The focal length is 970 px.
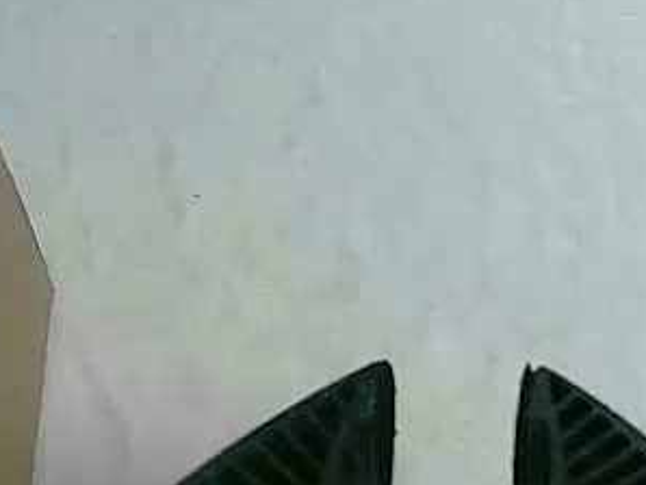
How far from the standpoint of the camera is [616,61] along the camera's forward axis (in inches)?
10.50

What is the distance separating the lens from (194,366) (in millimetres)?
215

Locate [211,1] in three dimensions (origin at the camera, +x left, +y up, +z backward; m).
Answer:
(0.030, 0.067, -0.278)

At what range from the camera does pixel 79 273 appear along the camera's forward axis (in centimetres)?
22.8

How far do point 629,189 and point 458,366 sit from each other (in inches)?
2.72

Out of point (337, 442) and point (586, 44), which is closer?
point (337, 442)

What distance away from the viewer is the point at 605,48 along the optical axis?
0.886ft

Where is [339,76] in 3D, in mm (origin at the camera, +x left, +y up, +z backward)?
(-4, 44, -263)

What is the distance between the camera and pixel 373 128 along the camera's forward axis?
252mm

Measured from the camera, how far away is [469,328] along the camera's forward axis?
219 millimetres

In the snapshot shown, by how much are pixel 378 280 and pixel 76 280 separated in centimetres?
6.7

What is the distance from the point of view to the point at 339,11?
0.28 m

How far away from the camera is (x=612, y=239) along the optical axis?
0.23 meters

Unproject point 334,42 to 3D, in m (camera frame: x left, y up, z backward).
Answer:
(-0.003, 0.055, -0.270)

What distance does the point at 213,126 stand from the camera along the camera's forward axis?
0.25m

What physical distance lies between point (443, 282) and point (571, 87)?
7.4 cm

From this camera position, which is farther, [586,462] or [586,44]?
[586,44]

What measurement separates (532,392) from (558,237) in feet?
0.37

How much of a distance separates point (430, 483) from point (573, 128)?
106 mm

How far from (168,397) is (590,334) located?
0.09 m

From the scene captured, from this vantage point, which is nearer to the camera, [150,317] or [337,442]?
[337,442]
